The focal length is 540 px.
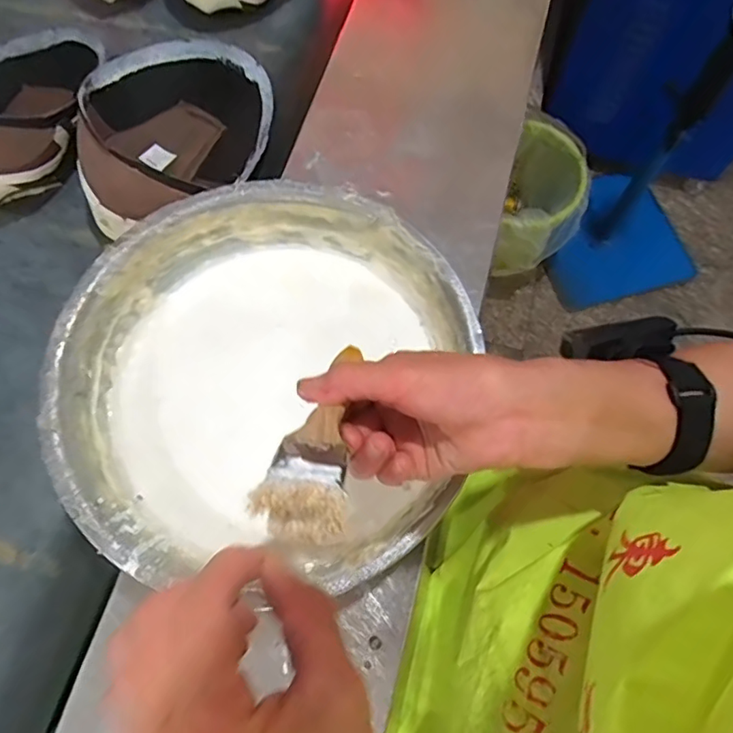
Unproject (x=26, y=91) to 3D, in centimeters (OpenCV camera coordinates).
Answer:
(-41.2, -33.3, 65.7)

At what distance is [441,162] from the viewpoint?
2.005 feet

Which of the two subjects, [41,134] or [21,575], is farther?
[41,134]

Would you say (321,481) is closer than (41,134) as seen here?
Yes

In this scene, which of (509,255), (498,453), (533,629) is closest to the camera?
(498,453)

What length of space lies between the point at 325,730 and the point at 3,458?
468mm

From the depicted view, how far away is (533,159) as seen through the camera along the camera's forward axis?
1.207 m

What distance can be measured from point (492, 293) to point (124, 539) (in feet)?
3.575

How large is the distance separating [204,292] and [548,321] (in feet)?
3.112

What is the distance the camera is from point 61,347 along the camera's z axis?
0.421 m

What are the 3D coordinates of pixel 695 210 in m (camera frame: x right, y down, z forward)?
(0.801, -0.379, 1.322)

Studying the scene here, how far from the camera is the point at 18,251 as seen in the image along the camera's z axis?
590 mm

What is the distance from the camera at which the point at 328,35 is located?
72.6 centimetres

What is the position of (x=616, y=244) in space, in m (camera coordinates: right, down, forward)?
(0.616, -0.301, 1.333)

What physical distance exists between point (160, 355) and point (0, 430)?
0.185m

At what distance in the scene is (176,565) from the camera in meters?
0.376

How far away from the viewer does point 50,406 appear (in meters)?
0.403

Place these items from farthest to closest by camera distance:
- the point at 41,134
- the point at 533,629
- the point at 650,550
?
the point at 41,134 > the point at 533,629 > the point at 650,550

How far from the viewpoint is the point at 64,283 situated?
0.574 meters

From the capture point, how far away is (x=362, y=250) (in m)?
0.493

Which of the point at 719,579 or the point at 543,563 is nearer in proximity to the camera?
the point at 719,579

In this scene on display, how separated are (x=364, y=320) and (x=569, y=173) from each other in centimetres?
87.8

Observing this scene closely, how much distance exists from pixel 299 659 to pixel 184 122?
0.610 m
